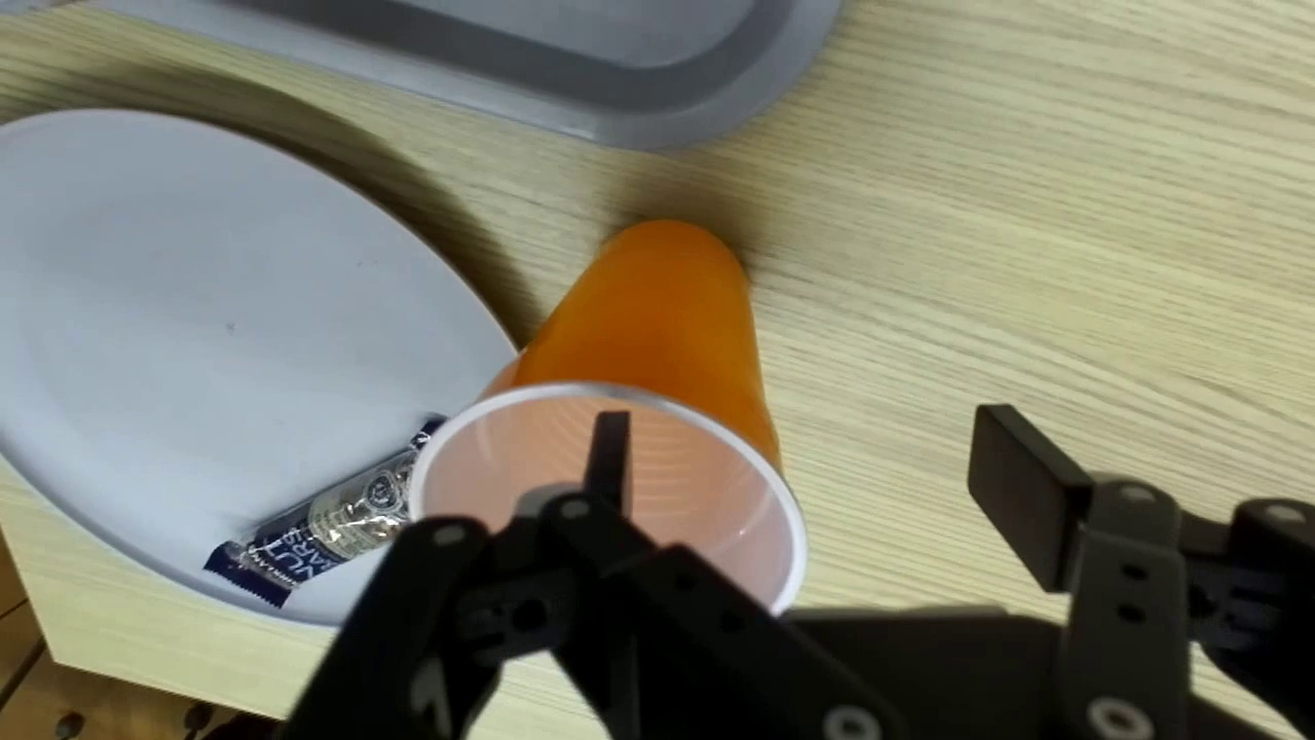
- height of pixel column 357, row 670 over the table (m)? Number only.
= 0.189
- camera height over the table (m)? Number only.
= 0.234
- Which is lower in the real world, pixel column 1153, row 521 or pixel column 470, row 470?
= pixel column 470, row 470
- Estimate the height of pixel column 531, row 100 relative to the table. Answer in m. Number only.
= 0.017
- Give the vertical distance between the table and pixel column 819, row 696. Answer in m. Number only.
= 0.191
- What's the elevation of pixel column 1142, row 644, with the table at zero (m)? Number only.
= 0.180
